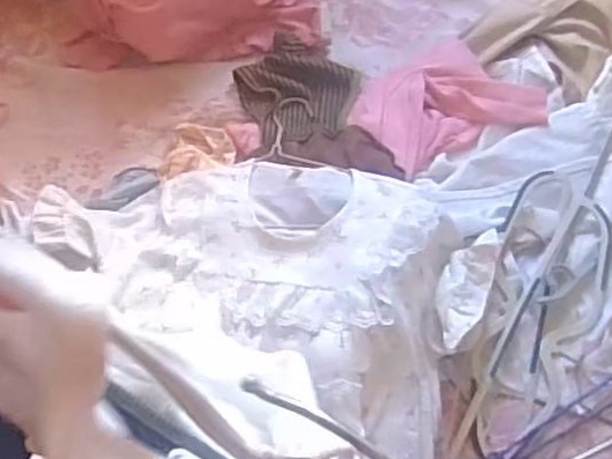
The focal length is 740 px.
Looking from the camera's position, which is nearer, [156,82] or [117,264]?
[117,264]

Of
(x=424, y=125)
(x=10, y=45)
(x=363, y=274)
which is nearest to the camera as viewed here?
(x=363, y=274)

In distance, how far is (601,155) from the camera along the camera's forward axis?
3.465 ft

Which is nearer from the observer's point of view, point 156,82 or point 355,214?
point 355,214

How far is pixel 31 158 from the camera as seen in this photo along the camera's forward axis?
1.121 m

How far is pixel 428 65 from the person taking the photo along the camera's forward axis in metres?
1.095

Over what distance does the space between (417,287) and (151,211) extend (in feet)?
1.265

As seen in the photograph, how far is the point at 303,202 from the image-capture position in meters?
0.958

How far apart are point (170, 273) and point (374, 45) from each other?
493 millimetres

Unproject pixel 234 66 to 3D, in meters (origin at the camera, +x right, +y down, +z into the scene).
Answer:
(-0.111, -0.255, 1.129)

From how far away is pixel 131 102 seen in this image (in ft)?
3.702

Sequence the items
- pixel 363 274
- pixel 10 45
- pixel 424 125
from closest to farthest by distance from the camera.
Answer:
pixel 363 274 → pixel 424 125 → pixel 10 45

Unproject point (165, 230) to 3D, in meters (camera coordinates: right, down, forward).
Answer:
(-0.193, -0.001, 1.012)

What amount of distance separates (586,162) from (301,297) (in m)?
0.464

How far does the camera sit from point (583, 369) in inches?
38.03

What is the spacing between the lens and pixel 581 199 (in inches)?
40.34

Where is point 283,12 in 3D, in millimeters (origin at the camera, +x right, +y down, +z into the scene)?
(-35, -341, 1127)

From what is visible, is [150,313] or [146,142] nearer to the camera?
[150,313]

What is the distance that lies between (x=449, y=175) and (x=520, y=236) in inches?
5.20

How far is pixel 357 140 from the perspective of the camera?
40.15 inches

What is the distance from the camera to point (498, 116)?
3.490ft

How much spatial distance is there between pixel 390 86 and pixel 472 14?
0.201 m

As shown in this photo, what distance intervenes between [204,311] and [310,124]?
313 millimetres
